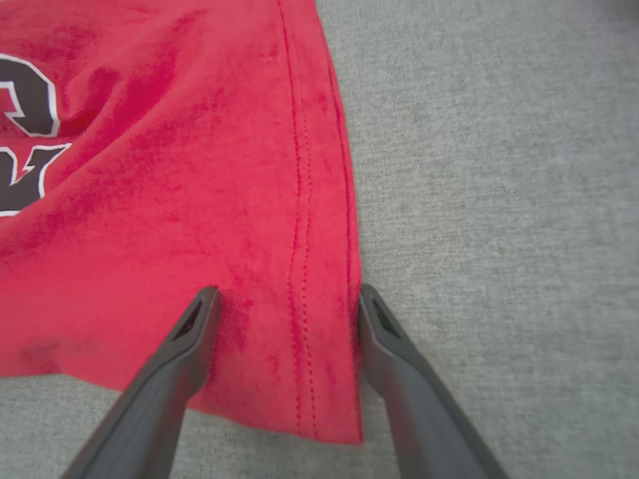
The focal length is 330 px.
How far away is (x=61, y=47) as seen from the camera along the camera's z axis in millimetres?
157

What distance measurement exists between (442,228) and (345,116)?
0.055 metres

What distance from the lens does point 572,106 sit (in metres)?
0.114

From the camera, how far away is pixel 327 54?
141 millimetres

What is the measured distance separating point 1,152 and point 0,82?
4.2 centimetres

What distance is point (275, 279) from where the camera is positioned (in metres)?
0.102

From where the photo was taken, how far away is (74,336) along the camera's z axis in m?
0.106

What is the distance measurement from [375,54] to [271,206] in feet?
0.251

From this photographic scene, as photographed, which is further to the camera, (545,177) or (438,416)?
(545,177)

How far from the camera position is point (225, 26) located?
151 millimetres

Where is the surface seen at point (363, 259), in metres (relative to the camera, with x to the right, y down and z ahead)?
(0.013, 0.006, 0.102)

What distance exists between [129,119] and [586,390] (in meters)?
0.186

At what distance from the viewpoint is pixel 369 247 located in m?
0.103

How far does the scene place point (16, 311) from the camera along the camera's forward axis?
0.116 meters

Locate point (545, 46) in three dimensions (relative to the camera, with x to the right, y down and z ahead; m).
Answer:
(0.079, -0.068, 0.126)

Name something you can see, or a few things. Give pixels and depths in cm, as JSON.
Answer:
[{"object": "hem", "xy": [321, 267], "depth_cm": 10.1}]

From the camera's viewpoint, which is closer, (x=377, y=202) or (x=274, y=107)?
(x=377, y=202)
